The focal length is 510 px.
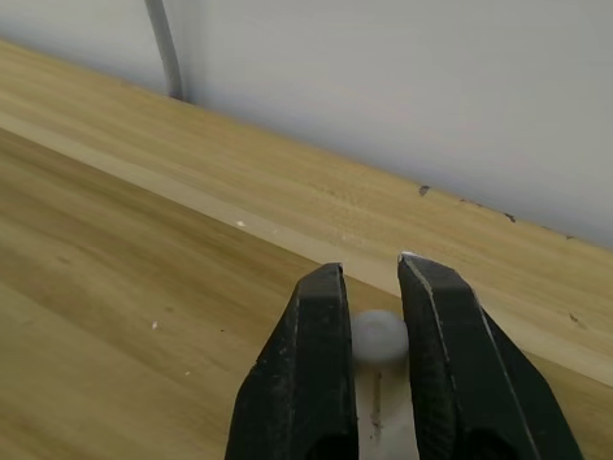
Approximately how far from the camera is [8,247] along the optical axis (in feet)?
0.576

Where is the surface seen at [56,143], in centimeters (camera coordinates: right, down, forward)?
(-10.4, -3.6, 21.3)

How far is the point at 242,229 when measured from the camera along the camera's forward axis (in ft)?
0.589

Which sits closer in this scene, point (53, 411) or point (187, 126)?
point (53, 411)

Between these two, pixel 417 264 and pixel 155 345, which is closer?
pixel 417 264

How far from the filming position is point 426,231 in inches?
7.07

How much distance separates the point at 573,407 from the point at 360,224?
0.286 ft

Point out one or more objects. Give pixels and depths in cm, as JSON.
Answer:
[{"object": "loose white cap", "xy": [379, 422], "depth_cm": 9.2}]

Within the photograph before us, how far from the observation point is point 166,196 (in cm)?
19.0

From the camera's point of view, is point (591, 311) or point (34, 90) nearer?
point (591, 311)

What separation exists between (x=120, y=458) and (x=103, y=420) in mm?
12

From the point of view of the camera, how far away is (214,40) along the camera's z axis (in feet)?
0.752

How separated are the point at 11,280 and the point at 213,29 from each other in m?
0.133

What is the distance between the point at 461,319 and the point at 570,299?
10.8 cm

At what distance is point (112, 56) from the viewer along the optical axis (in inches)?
10.52

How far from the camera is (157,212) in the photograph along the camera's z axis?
0.604 feet

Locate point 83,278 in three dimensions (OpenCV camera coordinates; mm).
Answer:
(-72, 16, 166)

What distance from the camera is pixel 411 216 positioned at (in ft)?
0.606
